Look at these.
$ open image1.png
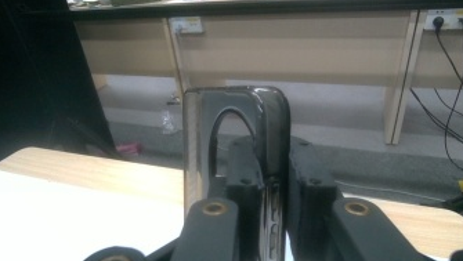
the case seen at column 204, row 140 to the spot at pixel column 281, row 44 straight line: 1.46 meters
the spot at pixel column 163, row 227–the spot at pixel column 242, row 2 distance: 1.20 meters
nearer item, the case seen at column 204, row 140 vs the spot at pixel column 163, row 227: The case seen at column 204, row 140
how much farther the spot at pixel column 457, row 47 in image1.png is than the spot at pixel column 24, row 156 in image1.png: 0.64 meters
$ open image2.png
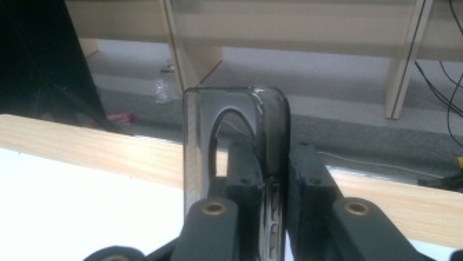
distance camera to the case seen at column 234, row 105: 0.11 meters
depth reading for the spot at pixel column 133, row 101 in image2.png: 1.84 meters
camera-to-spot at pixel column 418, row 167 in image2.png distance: 1.23 meters
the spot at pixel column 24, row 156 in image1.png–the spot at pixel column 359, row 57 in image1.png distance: 1.34 meters
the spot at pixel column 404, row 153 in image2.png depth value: 1.31 meters
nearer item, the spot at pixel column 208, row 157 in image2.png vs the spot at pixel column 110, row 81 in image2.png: The spot at pixel column 208, row 157 in image2.png
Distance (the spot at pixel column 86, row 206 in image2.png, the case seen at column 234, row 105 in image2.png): 0.31 meters
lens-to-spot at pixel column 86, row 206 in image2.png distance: 0.35 meters
